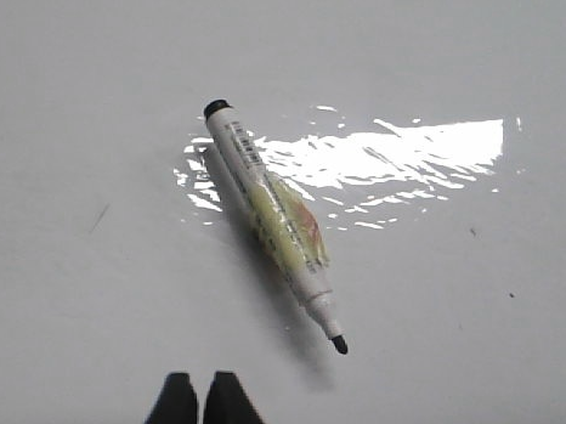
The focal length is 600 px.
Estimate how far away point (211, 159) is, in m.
0.300
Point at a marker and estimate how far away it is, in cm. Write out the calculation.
Pixel: (282, 220)
Edges: (209, 103), (334, 305)
Apparent size = √((334 − 209)² + (305 − 103)²) = 238 px
Real size ≈ 11.0 cm
Distance = focal length × real size / apparent size = 600 × 11.0 / 238 = 27.7 cm
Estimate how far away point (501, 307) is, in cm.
27.5
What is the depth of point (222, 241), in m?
0.284
